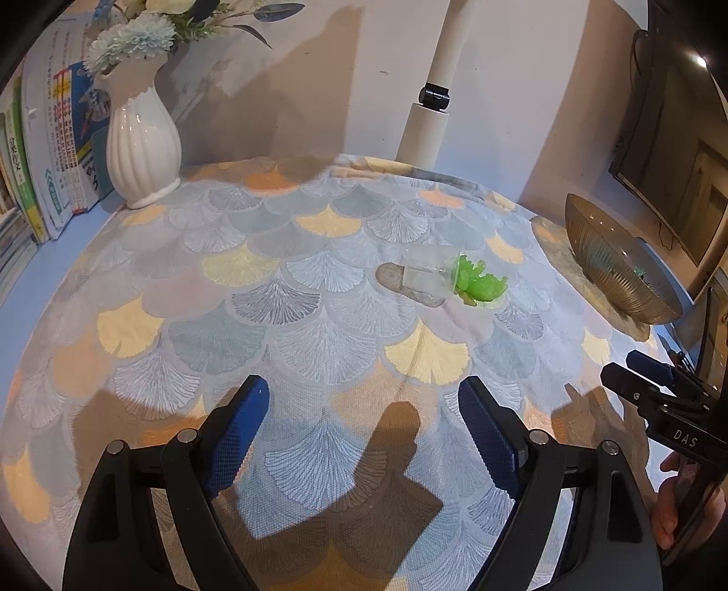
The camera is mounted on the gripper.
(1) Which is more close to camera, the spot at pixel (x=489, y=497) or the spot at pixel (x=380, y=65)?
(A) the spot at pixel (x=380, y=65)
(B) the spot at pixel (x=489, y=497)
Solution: B
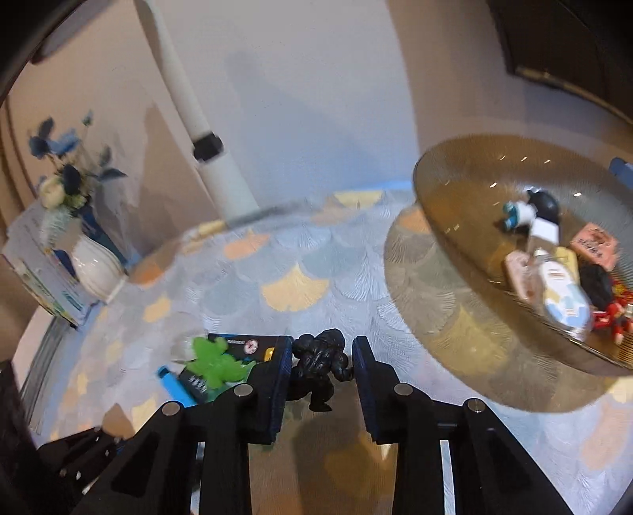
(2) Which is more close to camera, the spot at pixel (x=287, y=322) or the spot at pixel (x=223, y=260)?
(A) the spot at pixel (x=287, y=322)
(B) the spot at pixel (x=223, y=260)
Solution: A
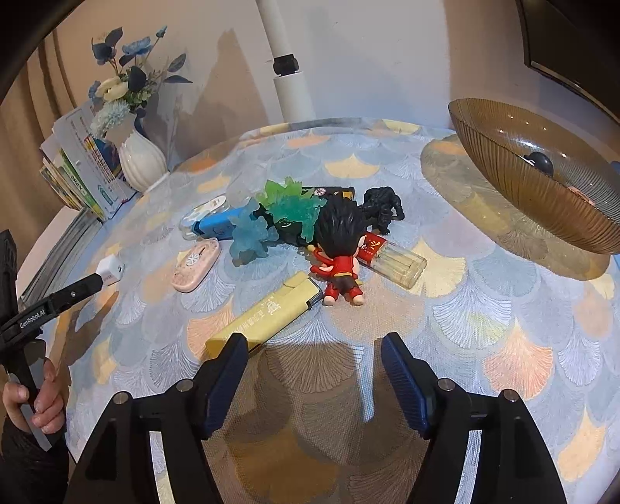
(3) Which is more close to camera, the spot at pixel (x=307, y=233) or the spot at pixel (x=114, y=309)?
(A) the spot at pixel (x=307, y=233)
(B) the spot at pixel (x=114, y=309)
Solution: A
